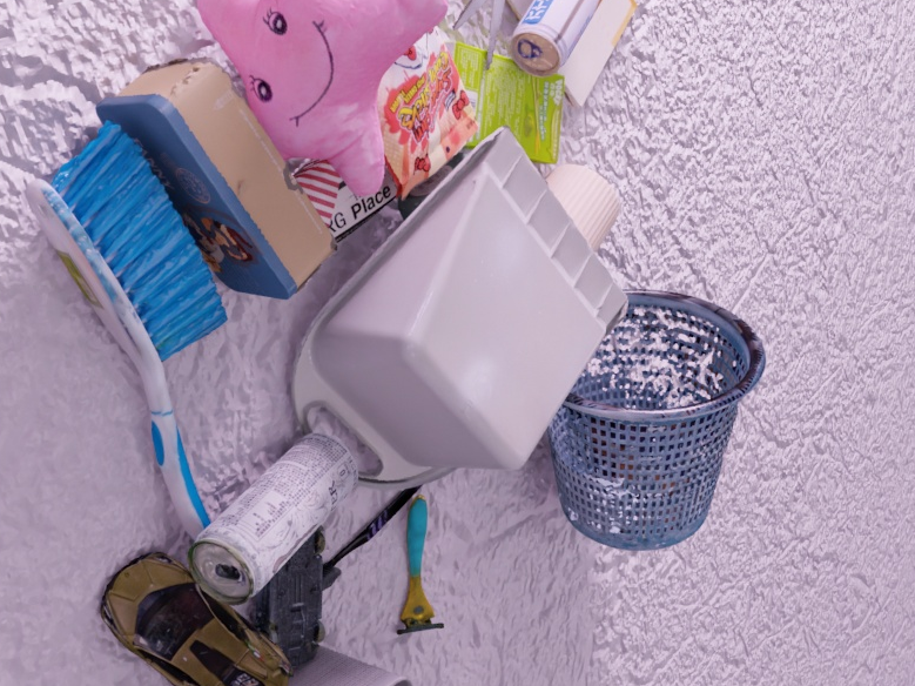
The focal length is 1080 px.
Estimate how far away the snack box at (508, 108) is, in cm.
97.0
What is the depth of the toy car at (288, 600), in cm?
84.9
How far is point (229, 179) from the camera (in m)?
0.70
